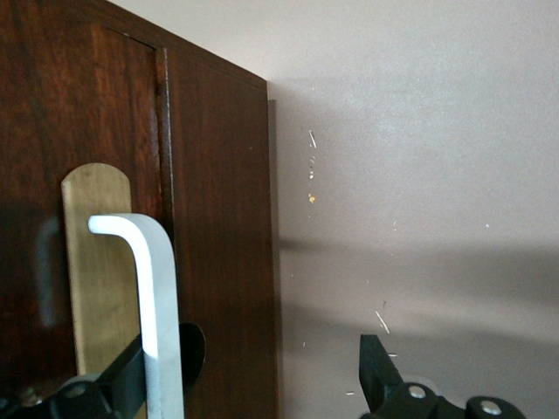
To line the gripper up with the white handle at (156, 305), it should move 4 cm left and 3 cm up.
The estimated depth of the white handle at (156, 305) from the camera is 12 cm.
